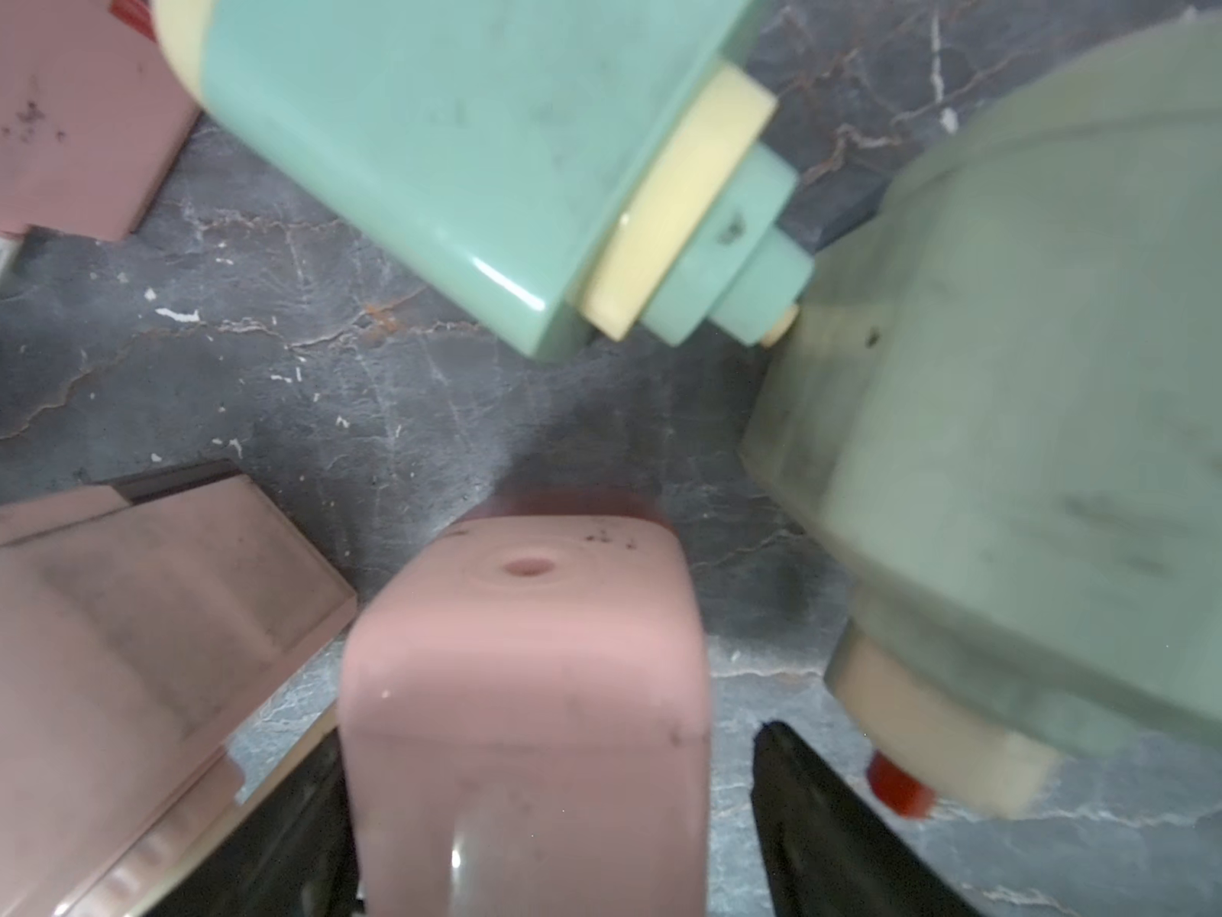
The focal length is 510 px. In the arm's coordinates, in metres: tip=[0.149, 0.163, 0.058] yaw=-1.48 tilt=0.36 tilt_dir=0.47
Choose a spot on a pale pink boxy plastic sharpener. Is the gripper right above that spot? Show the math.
Pale pink boxy plastic sharpener: at (523, 698)
Where the gripper would land: (564, 748)
Gap right in the picture ~ -0.002 m
Gap up in the picture ~ 0.026 m
Picture right, in the arm's axes = (cos(yaw), sin(yaw)) = (cos(-1.48), sin(-1.48)) = (0.091, -0.996)
Picture up, in the arm's axes = (-sin(yaw), cos(yaw)) = (0.996, 0.091)
Move = gap right * picture right + gap up * picture up = -0.002 * (0.091, -0.996) + 0.026 * (0.996, 0.091) = (0.026, 0.004) m
Target = tip + move = (0.149, 0.163) + (0.026, 0.004) = (0.175, 0.167) m
Distance to move = sqrt(0.026**2 + 0.004**2) = 0.026 m
Lined up (within 0.02 m)? 0.026 >= 0.02, so no
